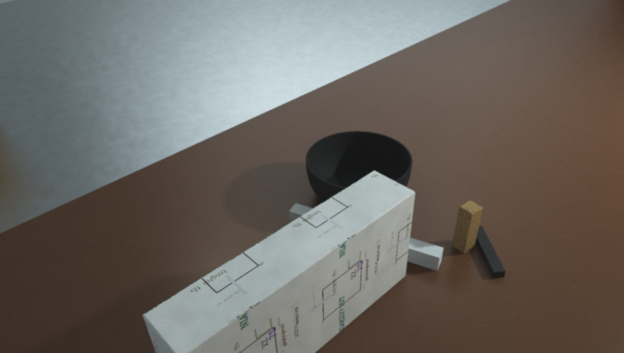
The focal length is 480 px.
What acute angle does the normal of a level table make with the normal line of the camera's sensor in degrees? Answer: 55
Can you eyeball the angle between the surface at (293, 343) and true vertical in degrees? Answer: 0
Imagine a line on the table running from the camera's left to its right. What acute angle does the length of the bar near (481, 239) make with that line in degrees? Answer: 87
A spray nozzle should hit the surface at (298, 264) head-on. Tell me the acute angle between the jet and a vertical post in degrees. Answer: 0
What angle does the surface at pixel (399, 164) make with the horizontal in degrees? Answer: 75
